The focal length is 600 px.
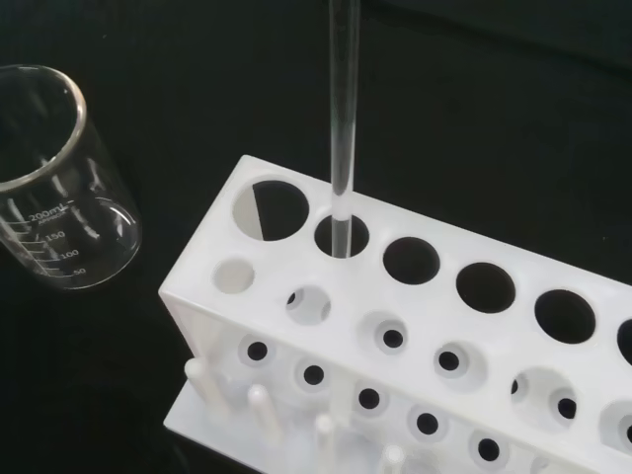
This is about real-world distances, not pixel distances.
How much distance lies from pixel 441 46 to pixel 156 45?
0.194 meters

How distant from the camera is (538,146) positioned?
0.366 meters

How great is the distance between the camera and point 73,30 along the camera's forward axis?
423 mm

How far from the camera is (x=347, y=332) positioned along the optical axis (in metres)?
0.211

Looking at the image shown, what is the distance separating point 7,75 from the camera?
27.0 centimetres

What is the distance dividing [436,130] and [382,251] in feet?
0.557

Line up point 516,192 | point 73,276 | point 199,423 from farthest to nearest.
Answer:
point 516,192
point 73,276
point 199,423

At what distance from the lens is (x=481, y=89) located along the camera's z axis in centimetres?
39.0

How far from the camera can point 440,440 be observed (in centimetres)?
27.1

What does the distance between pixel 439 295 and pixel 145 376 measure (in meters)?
0.157

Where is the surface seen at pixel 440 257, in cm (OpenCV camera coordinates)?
(4.6, 0.7, 22.5)

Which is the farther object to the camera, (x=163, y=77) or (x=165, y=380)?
(x=163, y=77)

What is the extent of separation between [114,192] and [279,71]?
15.8 centimetres

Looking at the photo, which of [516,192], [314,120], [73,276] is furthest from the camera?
[314,120]

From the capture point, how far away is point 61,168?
24.5cm

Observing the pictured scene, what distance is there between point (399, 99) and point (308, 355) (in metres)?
0.226

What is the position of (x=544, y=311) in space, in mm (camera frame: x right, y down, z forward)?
(115, 38, 309)

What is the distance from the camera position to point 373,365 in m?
0.205

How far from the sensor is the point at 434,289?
21.9 centimetres

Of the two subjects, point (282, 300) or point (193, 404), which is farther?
point (193, 404)

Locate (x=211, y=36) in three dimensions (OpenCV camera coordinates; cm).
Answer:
(-7.4, -13.9, 41.8)

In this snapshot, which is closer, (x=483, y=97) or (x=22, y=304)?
(x=22, y=304)

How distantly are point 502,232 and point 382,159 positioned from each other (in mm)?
82
